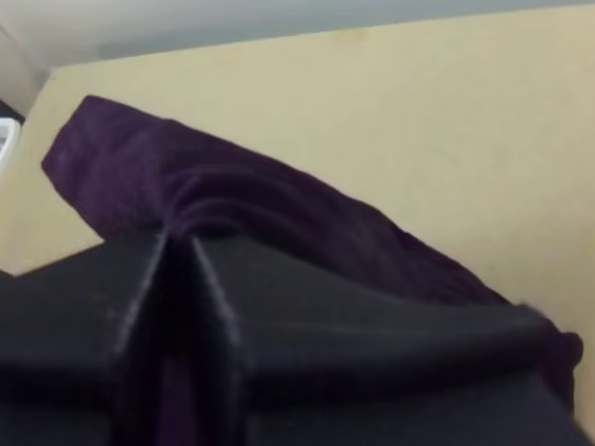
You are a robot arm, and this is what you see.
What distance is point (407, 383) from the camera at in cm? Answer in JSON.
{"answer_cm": 4.6}
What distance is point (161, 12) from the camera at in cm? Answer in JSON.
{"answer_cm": 80.1}
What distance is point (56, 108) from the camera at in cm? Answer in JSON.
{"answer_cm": 76.9}
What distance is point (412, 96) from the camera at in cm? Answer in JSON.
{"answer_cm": 46.1}
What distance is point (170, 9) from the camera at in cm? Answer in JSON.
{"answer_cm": 78.9}
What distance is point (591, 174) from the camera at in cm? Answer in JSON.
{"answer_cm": 35.3}
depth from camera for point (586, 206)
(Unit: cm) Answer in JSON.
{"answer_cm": 34.6}
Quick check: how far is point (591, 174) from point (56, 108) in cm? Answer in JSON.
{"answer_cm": 76.7}
